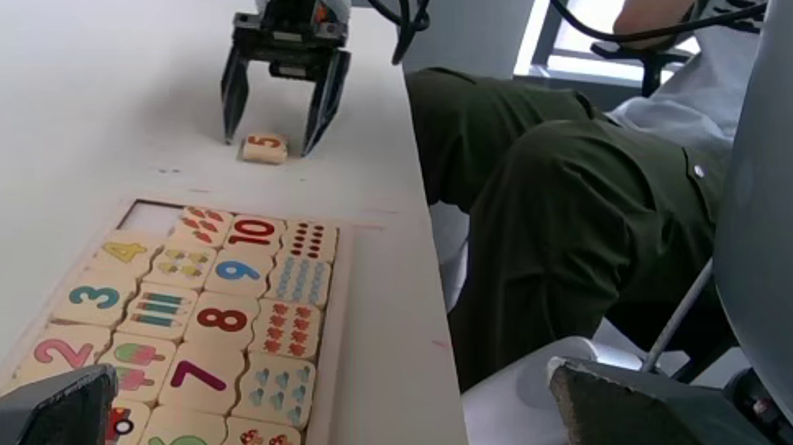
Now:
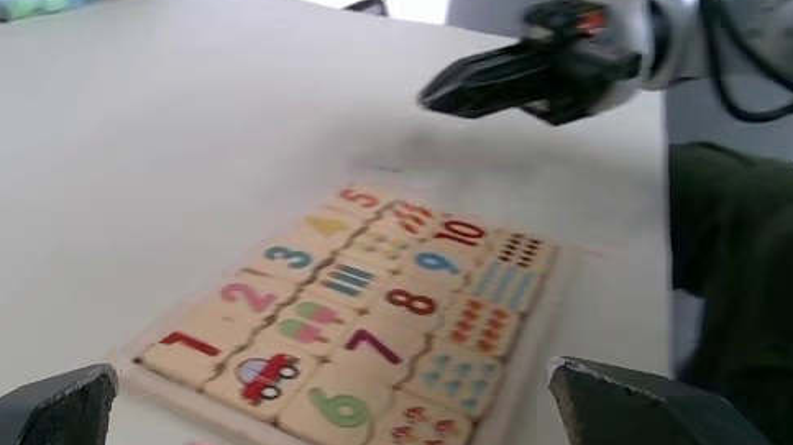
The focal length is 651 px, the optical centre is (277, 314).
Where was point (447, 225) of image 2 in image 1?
[238, 226]
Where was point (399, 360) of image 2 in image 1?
[224, 385]
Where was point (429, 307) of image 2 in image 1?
[240, 321]
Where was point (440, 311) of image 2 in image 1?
[251, 322]
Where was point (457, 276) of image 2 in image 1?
[258, 281]
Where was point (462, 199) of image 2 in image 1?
[245, 193]
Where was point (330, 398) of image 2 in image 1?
[169, 443]
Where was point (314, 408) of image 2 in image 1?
out of view
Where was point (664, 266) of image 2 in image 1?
[430, 228]
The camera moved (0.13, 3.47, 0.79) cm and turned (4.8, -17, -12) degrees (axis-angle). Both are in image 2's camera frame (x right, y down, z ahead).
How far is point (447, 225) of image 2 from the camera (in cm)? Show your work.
Match in image 1: (238, 226)
Lens distortion: small
With the camera's turn undone = (238, 226) rotated by (-4.8, 17, 12) degrees = (446, 294)
Shift in y = 294 − 225 = 69 px
Pixels from centre = 294 − 314 = -20 px
Depth = (focal length × move down − pixels from centre × move ahead) / shift = (651 × 3.47 − (-20) × 0.79) / 69 = (2258.97 − (-15.8)) / 69 = 2274.77 / 69 = 33.0 cm
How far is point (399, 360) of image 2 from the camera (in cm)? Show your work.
Match in image 1: (224, 385)
Lens distortion: small
With the camera's turn undone = (224, 385) rotated by (-4.8, 17, 12) degrees = (399, 450)
Shift in y = 450 − 360 = 90 px
Pixels from centre = 450 − 314 = 136 px
Depth = (focal length × move down − pixels from centre × move ahead) / shift = (651 × 3.47 − 136 × 0.79) / 90 = (2258.97 − 107.44) / 90 = 2151.53 / 90 = 23.9 cm
